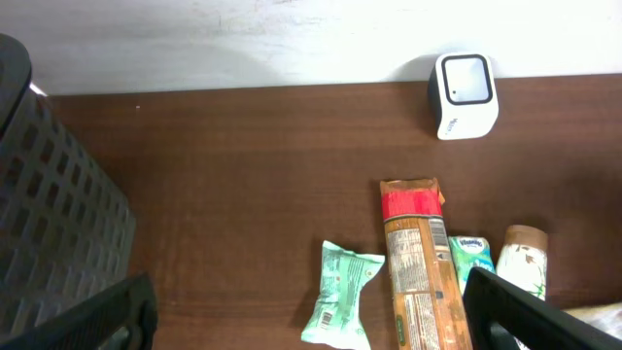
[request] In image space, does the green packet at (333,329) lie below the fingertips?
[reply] yes
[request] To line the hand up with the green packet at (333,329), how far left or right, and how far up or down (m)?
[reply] right 0.026, down 0.265
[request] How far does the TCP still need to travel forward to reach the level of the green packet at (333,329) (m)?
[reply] 0.192
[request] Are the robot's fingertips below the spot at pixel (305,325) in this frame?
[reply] no
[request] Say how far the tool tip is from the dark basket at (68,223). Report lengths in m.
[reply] 0.347
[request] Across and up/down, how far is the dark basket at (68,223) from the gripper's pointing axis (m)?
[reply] left 0.257, down 0.117
